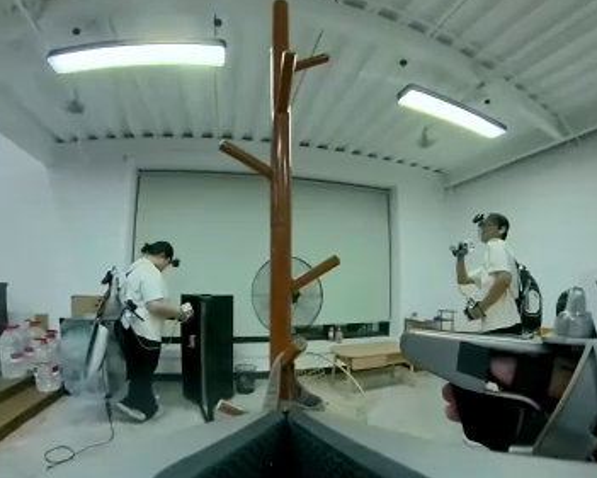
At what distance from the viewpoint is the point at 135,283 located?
2152 millimetres

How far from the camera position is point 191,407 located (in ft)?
8.06

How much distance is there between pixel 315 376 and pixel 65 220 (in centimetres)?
466.3

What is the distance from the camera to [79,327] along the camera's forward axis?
2489 mm

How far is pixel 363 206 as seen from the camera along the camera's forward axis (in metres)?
4.78

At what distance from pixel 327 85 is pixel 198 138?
2.22m

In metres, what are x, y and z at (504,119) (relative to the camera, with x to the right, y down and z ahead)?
(2.913, -1.819, 3.103)

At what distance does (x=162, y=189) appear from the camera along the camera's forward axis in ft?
13.07

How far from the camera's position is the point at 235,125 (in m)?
3.73

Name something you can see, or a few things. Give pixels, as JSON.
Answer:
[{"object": "stand", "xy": [281, 194]}]

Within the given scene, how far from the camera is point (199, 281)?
12.698 feet

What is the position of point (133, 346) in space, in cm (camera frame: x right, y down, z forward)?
(-161.9, 99.6, 208.0)

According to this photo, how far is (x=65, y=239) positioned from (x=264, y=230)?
10.672 ft

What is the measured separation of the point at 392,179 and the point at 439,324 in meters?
2.76

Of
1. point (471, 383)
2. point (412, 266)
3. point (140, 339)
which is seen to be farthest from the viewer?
point (412, 266)

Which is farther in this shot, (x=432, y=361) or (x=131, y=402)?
(x=131, y=402)

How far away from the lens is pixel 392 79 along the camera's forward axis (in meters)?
2.77

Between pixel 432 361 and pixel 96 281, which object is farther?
pixel 96 281
